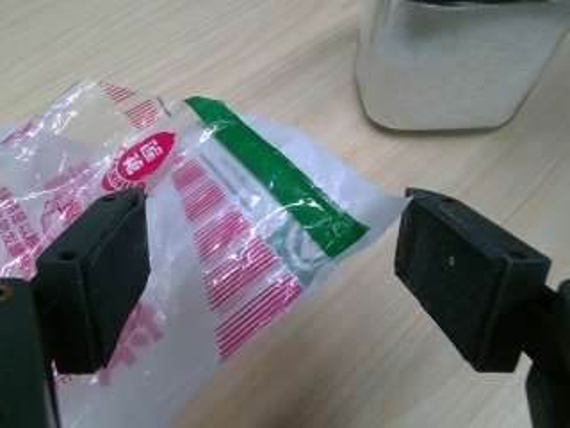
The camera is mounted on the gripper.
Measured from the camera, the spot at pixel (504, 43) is 160 millimeters away.
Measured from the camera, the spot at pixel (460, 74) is 170 millimeters away.
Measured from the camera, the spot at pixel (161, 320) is 105 millimeters away.
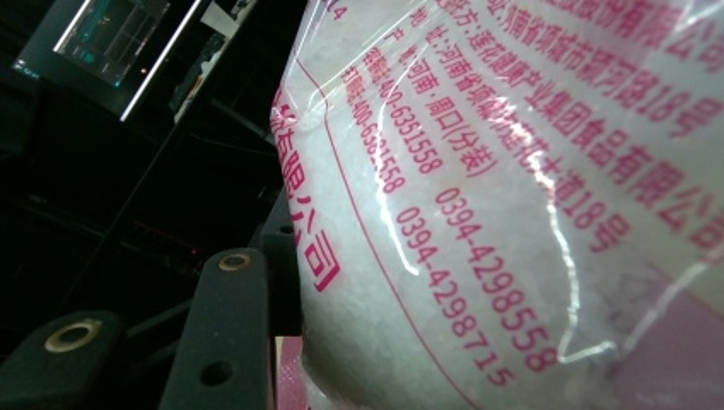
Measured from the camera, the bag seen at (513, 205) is 61 millimeters away.
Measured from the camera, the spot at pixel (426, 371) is 63 millimeters away.
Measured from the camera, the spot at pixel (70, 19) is 1264 millimeters away.
